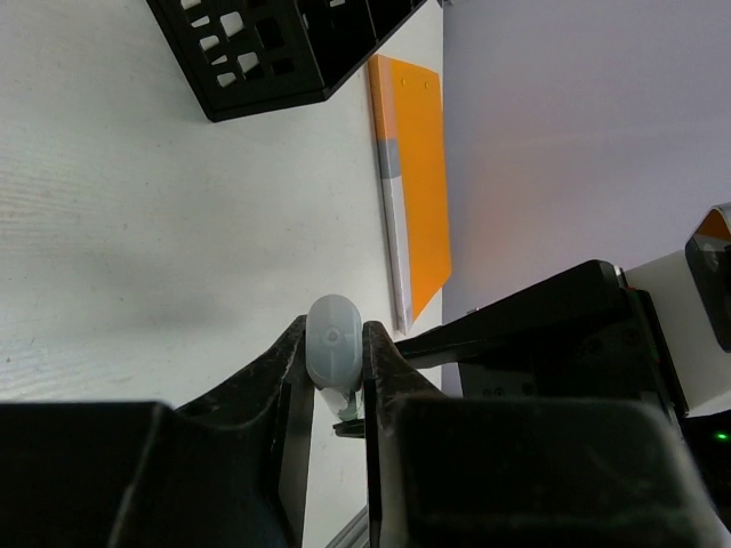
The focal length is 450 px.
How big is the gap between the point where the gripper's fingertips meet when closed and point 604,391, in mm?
106

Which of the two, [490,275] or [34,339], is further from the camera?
[490,275]

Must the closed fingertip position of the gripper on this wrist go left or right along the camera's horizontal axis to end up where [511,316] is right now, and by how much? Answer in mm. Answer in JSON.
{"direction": "right", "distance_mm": 69}

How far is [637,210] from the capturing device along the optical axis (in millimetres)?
642

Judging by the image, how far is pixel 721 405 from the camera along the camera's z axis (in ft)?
0.512

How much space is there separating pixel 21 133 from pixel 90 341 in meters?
0.101

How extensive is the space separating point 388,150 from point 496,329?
346 millimetres

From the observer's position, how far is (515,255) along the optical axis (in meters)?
0.724

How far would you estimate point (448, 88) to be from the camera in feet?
2.487

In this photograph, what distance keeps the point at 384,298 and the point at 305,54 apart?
0.327 metres

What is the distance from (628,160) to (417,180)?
0.321 metres

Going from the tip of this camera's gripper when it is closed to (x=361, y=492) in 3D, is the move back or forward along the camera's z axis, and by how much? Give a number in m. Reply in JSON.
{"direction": "back", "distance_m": 0.092}

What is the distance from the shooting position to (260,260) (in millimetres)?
336

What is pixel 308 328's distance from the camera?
4.86 inches

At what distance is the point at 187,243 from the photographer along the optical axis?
0.276 metres

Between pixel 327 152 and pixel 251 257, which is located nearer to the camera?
pixel 251 257

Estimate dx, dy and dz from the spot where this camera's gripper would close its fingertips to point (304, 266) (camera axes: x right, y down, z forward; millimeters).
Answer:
(-40, -27, 235)

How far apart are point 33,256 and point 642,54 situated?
0.763 meters

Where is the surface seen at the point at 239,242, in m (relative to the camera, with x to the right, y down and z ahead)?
(-0.082, -0.025, 0.314)

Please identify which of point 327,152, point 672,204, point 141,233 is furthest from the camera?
point 672,204

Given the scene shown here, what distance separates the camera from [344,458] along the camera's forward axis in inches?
1.87

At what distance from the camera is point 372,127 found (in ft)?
1.598

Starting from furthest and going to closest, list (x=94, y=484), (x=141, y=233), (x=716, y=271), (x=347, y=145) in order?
(x=347, y=145), (x=141, y=233), (x=716, y=271), (x=94, y=484)

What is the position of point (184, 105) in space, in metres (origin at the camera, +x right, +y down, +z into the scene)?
(-0.105, -0.105, 0.270)

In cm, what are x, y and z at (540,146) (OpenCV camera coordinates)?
(28.7, -20.6, 69.6)

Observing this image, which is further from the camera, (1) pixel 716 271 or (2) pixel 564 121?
(2) pixel 564 121

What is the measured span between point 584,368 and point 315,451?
13.4 cm
